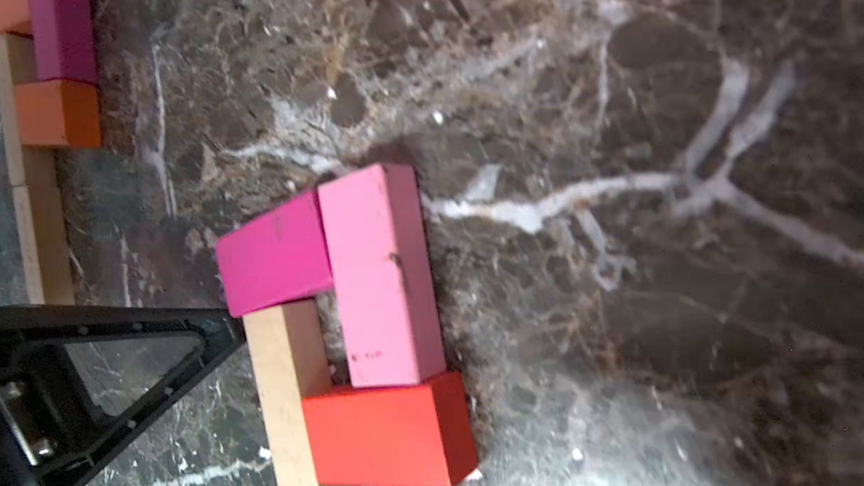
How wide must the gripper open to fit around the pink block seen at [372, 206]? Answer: roughly 1.2 inches
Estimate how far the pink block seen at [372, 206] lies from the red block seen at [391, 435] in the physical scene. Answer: Straight line: 2.5 inches.
